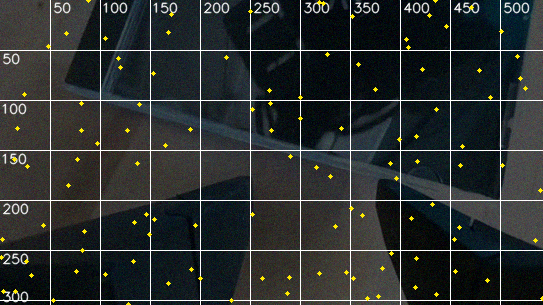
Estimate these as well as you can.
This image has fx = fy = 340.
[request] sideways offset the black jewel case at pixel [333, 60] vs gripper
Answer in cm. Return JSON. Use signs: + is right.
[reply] {"right_cm": 0.7}
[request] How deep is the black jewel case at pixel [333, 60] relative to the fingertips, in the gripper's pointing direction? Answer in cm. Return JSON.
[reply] {"estimate_cm": 3.5}
